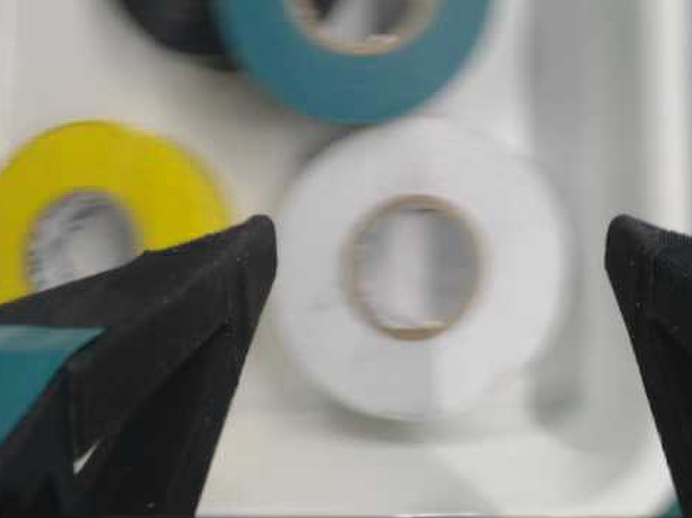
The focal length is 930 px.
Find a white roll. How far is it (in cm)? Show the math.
Pixel: (422, 242)
Edges: (408, 419), (432, 119)
Size in the image = √((432 − 408)² + (419 − 119)²) = 301 px
Actual size ≈ 7.5 cm
Distance from the camera = focal length × actual size ÷ size in the image = 930 × 7.5 ÷ 301 = 23.2 cm
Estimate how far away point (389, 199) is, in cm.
23.3
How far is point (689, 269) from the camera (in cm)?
12.8
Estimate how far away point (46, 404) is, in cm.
9.0
